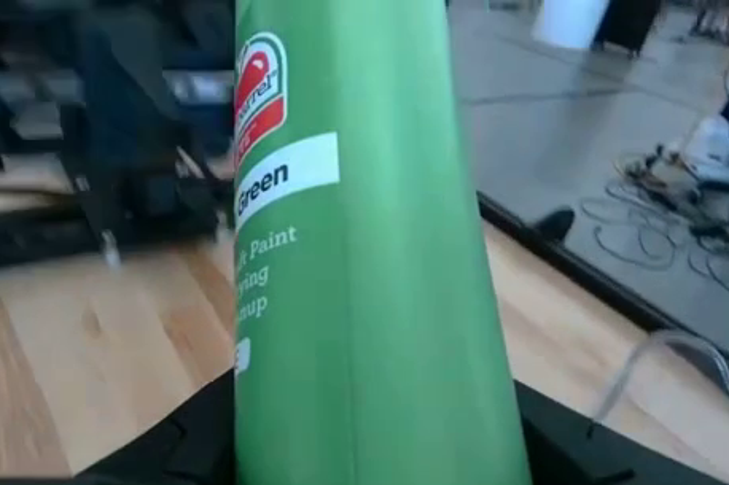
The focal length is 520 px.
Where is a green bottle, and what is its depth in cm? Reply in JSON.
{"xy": [384, 477], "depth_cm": 6.4}
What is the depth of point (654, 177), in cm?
314.1
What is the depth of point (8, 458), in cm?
30.4
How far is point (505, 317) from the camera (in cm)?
47.7
